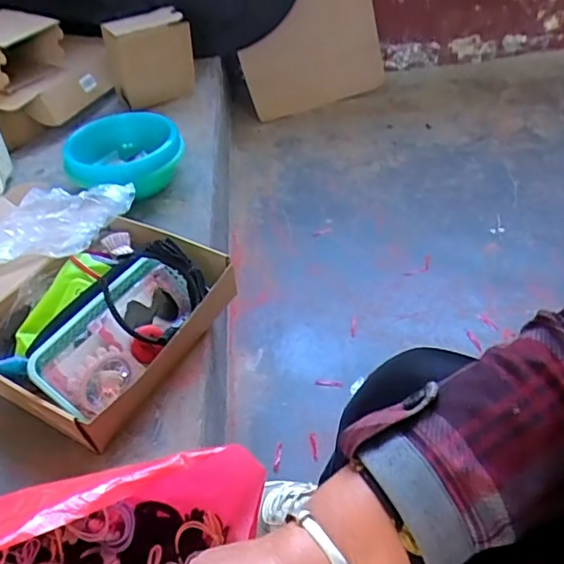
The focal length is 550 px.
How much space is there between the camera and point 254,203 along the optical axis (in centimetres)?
148.6

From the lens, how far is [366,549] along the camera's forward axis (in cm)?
28.2

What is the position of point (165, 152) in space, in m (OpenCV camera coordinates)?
(-0.249, -0.275, 1.161)

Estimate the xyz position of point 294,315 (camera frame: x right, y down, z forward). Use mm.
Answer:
(26, 69, 1118)

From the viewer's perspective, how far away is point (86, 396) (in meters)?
0.686

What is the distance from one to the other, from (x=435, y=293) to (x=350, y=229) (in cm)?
29.6

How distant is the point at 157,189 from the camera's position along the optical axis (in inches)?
45.38

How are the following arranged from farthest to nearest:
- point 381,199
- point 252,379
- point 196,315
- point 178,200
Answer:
point 381,199
point 178,200
point 252,379
point 196,315

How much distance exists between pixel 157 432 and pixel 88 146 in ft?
2.327

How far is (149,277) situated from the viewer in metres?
0.823

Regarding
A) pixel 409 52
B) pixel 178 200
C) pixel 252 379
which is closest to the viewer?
pixel 252 379

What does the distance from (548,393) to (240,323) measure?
0.843 m

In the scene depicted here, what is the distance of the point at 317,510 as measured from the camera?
30.0 centimetres

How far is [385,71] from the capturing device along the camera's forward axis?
2005mm

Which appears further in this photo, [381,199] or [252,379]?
[381,199]

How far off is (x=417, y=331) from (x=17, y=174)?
98.9 centimetres

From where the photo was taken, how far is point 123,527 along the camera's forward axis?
51.5 cm

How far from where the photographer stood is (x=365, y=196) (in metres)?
1.441

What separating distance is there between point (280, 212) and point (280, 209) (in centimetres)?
1.3

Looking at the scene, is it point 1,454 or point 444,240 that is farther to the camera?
point 444,240

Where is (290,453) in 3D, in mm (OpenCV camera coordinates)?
(14, 281, 894)

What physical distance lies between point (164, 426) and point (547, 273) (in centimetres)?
84.0

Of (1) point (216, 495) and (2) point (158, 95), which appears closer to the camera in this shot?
(1) point (216, 495)
